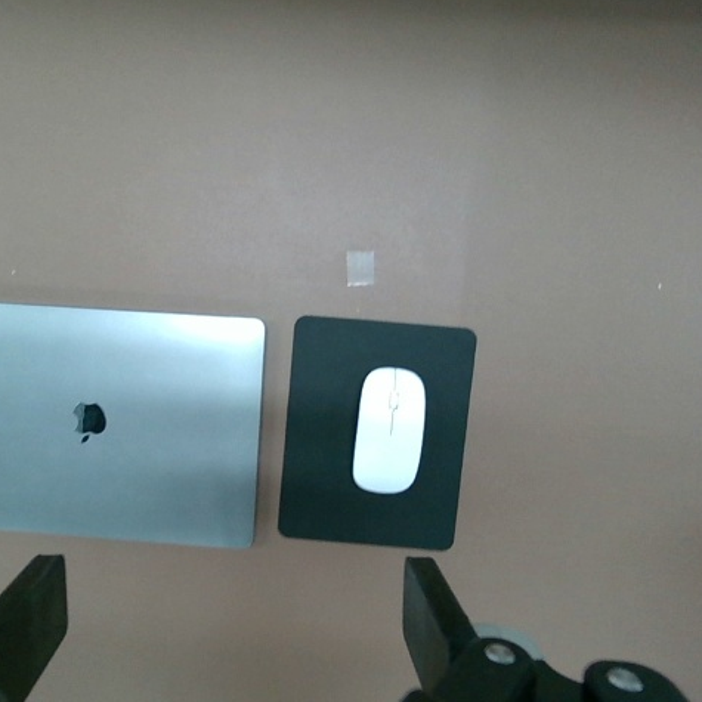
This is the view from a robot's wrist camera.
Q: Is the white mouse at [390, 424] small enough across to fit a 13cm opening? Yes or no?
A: yes
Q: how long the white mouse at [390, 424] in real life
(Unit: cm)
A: 11.4cm
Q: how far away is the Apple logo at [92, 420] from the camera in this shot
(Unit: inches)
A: 20.4in
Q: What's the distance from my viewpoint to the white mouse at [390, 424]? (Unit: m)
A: 0.520m
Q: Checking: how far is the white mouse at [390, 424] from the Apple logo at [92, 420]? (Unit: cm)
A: 27.1cm
